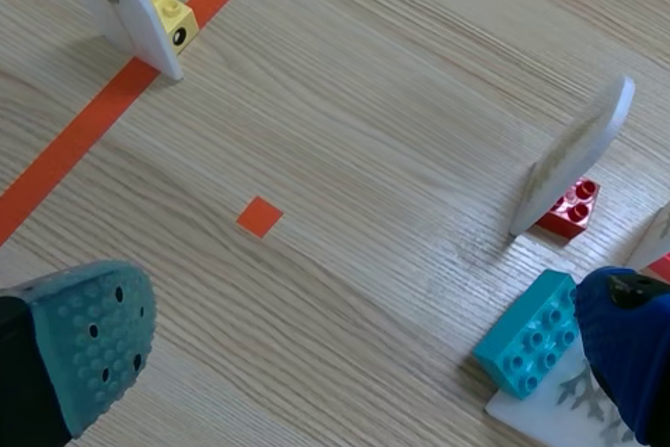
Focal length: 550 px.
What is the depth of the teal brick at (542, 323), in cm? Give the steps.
Real size ≈ 6.6 cm
Edges: (495, 380), (574, 285)
Size in the image = sqrt((574 - 495)^2 + (380 - 285)^2) = 124 px
Distance from the camera = focal length * real size / size in the image = 550 * 6.6 / 124 = 29.3 cm
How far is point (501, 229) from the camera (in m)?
0.337
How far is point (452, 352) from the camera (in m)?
0.313
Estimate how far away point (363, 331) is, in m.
0.310
